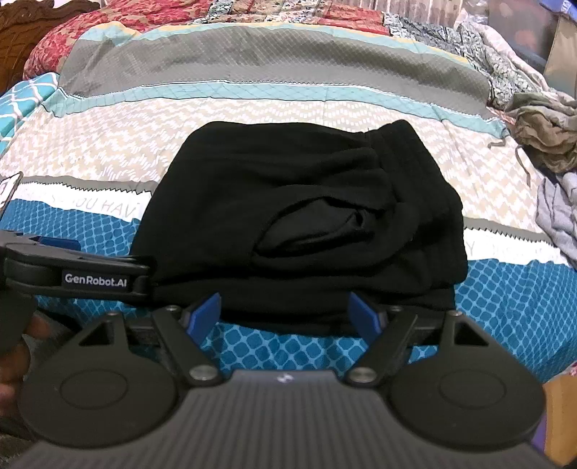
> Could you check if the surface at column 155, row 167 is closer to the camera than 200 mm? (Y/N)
N
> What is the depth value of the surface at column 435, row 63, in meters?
about 0.506 m
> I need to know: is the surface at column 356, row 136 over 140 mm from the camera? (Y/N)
Y
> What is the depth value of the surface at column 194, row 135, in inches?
about 10.5 in
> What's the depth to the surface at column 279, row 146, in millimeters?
about 241 mm
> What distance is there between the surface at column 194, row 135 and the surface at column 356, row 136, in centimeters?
about 16.7 cm
